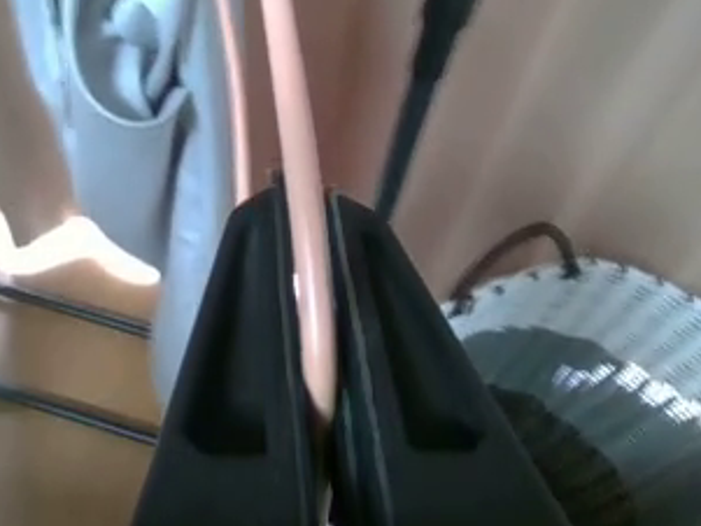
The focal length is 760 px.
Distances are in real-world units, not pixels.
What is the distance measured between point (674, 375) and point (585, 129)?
0.30 metres

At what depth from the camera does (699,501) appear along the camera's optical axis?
0.89 m

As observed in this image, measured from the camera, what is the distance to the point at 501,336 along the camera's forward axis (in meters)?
0.95

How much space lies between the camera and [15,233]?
1171mm

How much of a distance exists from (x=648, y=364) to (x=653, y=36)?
14.99 inches

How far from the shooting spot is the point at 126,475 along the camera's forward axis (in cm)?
102.8

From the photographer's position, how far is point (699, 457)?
912mm

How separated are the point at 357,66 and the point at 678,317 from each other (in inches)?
17.19

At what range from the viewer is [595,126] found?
844 millimetres

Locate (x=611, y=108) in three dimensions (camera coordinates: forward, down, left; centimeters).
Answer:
(81.9, -15.9, -26.4)

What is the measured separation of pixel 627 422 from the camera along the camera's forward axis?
0.99 meters

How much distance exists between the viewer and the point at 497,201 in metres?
0.96

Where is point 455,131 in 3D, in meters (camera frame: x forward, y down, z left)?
(0.872, -0.147, -0.114)

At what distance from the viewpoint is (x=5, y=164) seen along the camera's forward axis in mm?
1059

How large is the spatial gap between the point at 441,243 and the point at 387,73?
0.29m

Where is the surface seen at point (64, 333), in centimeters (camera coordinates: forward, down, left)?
(112.5, 11.0, 43.9)

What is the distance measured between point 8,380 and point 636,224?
88.2 centimetres
